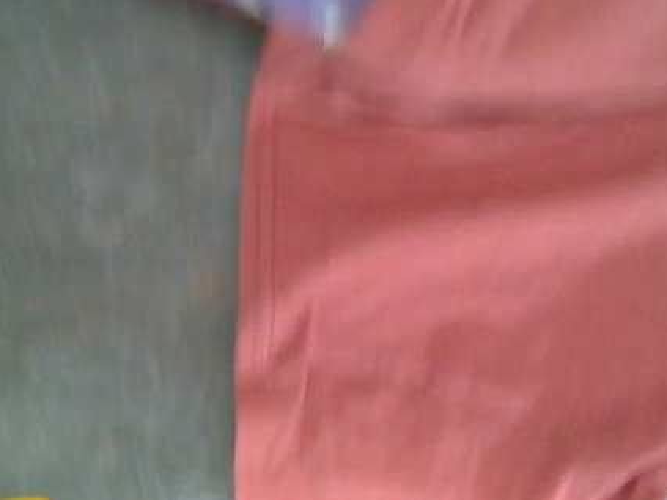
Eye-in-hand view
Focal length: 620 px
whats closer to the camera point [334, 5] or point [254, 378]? point [334, 5]
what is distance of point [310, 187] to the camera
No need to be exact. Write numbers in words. three hundred one millimetres
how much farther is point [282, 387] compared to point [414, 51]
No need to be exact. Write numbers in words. sixty-nine millimetres
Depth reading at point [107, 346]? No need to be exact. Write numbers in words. three hundred three millimetres
